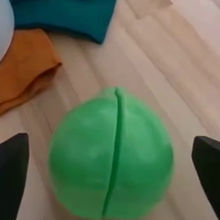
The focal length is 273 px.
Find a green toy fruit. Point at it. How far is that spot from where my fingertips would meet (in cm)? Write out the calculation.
Where the fingertips would meet: pixel (108, 146), depth: about 10.9 cm
Green toy fruit: pixel (109, 166), depth: about 8.9 cm
Forward = object depth - fingertip depth = 8.9 - 10.9 = -2.0 cm
Right of the fingertips: about -0.2 cm
Down from the fingertips: about 0.3 cm
Total distance = sqrt(forward^2 + right^2 + down^2) = sqrt((-2.0)^2 + (-0.2)^2 + 0.3^2) = 2.0 cm
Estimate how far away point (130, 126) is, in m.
0.09
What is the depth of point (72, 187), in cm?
9.8
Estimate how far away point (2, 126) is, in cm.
14.8
